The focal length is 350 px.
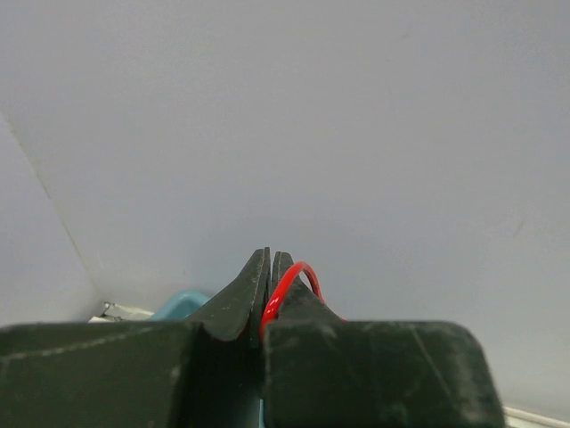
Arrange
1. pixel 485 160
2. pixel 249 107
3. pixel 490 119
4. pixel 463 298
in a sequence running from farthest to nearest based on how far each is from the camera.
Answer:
pixel 463 298 > pixel 249 107 > pixel 485 160 > pixel 490 119

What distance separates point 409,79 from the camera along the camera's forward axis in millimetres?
302

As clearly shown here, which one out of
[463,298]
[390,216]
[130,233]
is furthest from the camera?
[130,233]

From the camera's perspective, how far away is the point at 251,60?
13.07 inches

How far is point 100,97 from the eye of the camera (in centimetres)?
41.1

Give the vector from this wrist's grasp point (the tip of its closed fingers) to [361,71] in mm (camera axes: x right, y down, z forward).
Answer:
(71, -147, 160)

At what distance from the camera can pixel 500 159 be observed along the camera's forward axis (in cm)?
32.0

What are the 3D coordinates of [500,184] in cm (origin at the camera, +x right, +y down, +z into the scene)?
(20.6, -3.4, 33.4)

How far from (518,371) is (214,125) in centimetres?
52.6

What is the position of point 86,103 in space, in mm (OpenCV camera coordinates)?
(-246, -141, 422)

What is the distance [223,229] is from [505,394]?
19.27 inches

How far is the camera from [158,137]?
0.423 m

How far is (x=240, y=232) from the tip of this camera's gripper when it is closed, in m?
0.337

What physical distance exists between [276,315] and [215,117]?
33.8 centimetres

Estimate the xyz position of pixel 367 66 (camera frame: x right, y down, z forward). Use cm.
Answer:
(7.0, -13.4, 30.5)

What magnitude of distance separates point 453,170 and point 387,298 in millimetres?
208

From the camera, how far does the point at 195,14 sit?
320 millimetres

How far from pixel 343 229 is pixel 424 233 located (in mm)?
93

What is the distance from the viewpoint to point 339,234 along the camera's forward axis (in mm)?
433

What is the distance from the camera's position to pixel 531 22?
0.834 feet

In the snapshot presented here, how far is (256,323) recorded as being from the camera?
0.079 metres

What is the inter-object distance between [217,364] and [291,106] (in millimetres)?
330

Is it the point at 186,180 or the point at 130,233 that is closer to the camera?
the point at 186,180

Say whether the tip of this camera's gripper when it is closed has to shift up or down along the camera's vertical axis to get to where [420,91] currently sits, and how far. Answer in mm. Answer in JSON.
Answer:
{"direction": "up", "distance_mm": 129}

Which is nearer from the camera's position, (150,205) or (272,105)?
(272,105)

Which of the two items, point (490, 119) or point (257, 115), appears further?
point (257, 115)

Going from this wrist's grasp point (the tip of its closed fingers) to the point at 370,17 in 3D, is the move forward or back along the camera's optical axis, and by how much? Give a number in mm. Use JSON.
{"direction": "forward", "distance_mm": 132}
